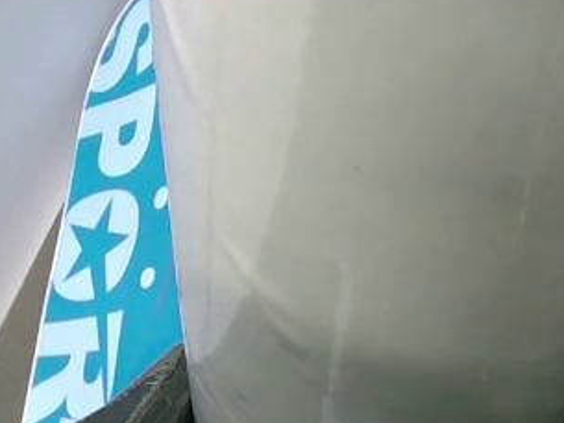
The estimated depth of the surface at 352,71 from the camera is six centimetres.
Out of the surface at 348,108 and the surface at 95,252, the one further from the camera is the surface at 95,252.
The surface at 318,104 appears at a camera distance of six centimetres.
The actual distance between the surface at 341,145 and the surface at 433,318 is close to two centimetres.
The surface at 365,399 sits eight centimetres from the camera.
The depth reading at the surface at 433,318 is seven centimetres.
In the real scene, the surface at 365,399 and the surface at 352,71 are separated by four centimetres, point to point.
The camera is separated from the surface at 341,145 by six centimetres.
